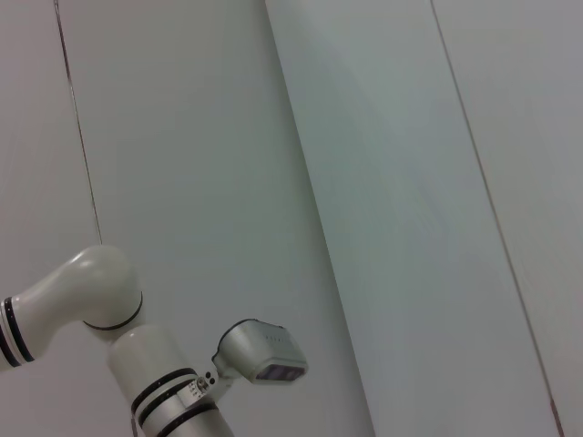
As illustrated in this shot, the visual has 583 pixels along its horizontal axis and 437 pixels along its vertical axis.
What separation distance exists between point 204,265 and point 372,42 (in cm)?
42.7

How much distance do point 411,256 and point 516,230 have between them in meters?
0.176

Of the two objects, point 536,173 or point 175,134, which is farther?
point 175,134

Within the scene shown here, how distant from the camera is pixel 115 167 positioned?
871mm

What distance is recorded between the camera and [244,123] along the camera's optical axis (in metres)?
0.943

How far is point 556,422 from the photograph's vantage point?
541 millimetres

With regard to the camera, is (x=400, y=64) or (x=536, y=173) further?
(x=400, y=64)

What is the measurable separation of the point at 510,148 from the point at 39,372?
679mm

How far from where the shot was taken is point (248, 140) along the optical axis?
94.0cm

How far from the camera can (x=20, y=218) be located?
2.690ft

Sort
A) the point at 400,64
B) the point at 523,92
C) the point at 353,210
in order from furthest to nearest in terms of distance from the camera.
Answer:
the point at 353,210, the point at 400,64, the point at 523,92

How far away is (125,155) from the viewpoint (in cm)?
87.8

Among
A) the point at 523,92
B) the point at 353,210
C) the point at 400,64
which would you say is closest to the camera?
the point at 523,92

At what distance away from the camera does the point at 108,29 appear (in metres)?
0.898

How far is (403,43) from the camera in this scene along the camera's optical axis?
658 mm

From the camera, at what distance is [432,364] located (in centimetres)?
70.0

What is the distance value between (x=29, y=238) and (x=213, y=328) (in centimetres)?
30.4

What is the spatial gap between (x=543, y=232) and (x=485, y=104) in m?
0.139

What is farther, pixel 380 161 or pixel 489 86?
pixel 380 161

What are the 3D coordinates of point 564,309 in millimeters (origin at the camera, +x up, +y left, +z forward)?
(-82, -245, 512)

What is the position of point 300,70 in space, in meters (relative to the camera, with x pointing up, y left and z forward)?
(0.243, -0.004, 0.897)

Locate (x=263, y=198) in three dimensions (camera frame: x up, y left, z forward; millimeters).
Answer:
(37, 58, 933)
